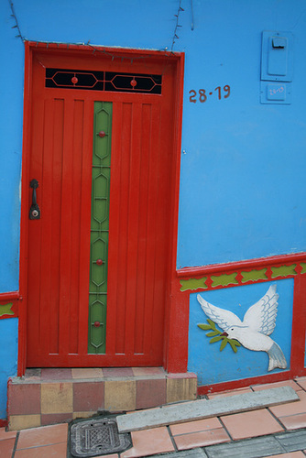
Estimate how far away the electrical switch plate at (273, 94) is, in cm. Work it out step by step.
Edges: (260, 93), (291, 93)
True size ≈ 23.6 cm
Apparent size = 291 - 260 = 31 px
Focal length ≈ 510 px
Distance from the camera = focal length * true size / apparent size = 510 * 23.6 / 31 = 388.3 cm
